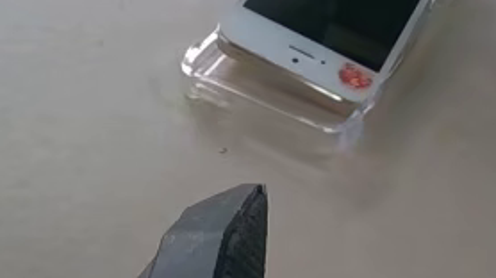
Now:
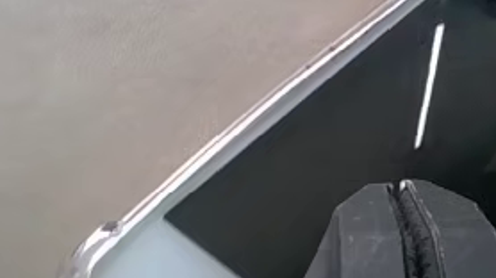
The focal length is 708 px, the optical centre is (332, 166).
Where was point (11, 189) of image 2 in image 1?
[132, 25]
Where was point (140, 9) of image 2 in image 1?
out of view
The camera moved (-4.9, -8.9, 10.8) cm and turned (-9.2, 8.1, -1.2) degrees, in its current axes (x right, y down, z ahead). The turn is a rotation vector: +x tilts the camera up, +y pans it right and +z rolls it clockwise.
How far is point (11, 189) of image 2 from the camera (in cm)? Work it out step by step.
In image 1: (132, 25)
Lens distortion: small
Without the rotation = (132, 25) rotated by (9.2, -8.1, 1.2) degrees = (10, -115)
Parallax in y = -115 - 189 = -304 px
Pixels from centre = -115 - 166 = -281 px
Depth = (focal length * move down - pixels from centre * move ahead) / parallax = (708 * (-8.9) - (-281) * 10.8) / (-304) = (-6301.2 - (-3034.8)) / (-304) = -3266.4 / (-304) = 10.7 cm
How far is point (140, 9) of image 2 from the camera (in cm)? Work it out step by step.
In image 1: out of view, so can't triangulate
Depth ≈ 13.2 cm
